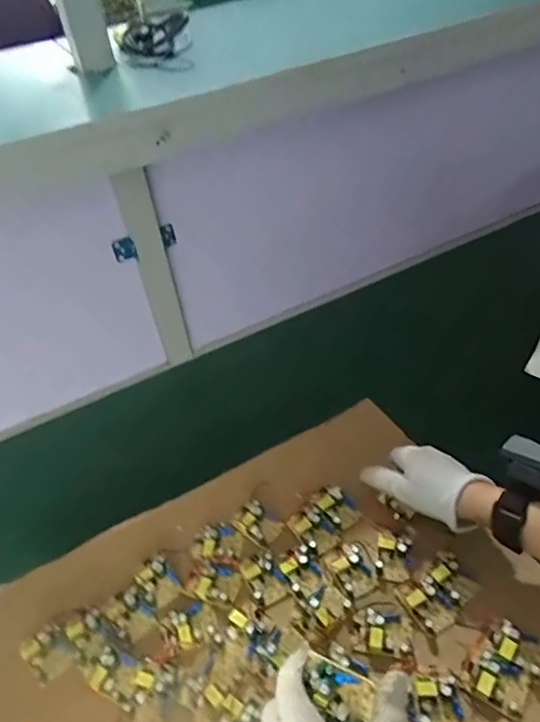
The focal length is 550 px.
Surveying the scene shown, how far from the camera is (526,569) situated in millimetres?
511

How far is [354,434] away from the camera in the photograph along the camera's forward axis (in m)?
0.65

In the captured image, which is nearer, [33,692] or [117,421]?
[33,692]

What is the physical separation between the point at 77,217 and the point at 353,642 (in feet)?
2.12

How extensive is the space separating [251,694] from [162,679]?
0.08 metres

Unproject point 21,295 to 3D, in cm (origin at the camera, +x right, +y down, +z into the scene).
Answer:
(-37.2, -9.8, 83.4)

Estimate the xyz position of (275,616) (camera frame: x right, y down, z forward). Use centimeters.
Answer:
(0.5, 23.5, 50.9)

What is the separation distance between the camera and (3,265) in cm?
80.5

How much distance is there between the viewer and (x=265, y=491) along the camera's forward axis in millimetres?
606

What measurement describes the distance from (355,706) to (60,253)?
700 mm

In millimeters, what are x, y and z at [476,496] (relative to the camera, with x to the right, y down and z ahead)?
(182, 119, 484)

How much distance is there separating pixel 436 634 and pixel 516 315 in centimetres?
69.6

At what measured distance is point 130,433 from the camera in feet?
2.95

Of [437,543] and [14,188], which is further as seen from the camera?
[14,188]

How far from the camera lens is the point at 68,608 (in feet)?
1.78

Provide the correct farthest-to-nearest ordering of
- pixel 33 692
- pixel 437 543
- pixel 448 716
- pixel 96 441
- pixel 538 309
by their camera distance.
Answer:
1. pixel 538 309
2. pixel 96 441
3. pixel 437 543
4. pixel 33 692
5. pixel 448 716

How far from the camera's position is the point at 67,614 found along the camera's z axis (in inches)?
20.80

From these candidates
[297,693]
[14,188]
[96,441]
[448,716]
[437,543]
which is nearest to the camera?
[297,693]

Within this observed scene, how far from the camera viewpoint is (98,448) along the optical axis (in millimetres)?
858

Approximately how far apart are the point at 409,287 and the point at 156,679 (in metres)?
0.84

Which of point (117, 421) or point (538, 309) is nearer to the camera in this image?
point (117, 421)

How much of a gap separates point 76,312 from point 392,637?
0.65m

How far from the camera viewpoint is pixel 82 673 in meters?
0.49
